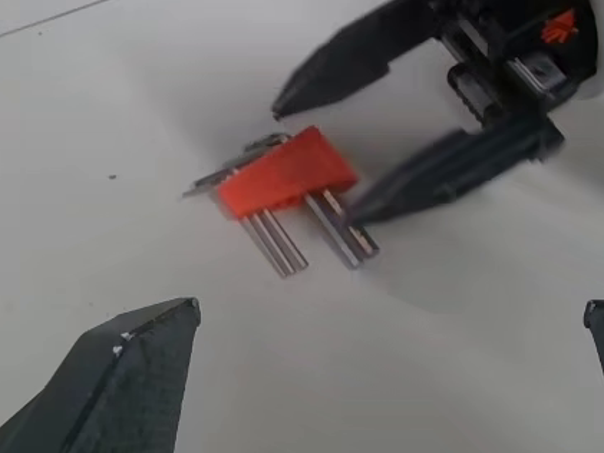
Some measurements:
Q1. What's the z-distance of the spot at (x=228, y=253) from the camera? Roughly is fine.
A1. approximately 20 centimetres

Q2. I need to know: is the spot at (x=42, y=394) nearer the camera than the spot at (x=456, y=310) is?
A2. yes

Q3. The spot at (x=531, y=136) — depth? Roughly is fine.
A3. approximately 18 centimetres

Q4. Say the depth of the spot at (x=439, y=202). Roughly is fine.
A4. approximately 19 centimetres

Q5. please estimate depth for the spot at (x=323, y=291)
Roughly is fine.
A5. approximately 20 centimetres

